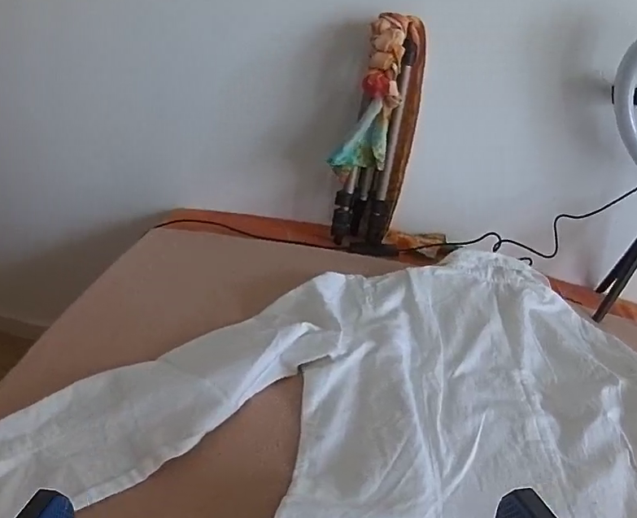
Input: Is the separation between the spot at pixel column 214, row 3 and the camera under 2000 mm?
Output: Yes
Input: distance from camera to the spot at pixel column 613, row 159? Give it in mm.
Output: 661
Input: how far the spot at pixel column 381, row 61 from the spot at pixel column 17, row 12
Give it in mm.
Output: 636
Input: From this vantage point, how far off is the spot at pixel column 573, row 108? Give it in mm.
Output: 645
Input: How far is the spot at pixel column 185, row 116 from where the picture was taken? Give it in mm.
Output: 737
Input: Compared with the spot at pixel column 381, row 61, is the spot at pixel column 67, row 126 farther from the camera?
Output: Yes
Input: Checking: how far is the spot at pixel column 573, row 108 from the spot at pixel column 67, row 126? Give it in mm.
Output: 811
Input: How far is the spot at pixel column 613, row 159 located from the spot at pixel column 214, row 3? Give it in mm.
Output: 633
